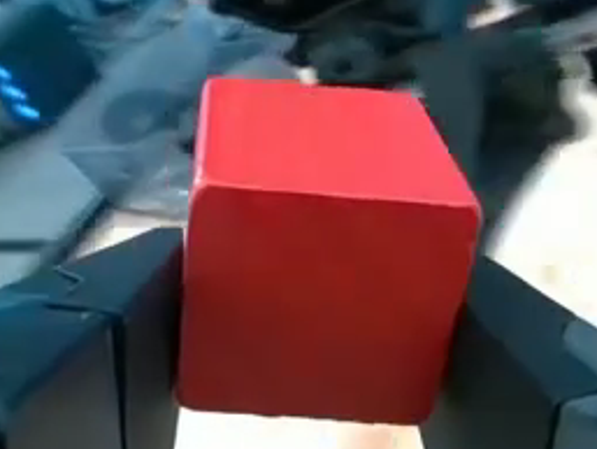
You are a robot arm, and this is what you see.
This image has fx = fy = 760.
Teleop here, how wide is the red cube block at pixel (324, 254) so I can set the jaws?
~31 millimetres
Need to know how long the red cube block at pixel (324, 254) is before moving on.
~44 millimetres
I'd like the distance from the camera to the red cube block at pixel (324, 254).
~80 millimetres
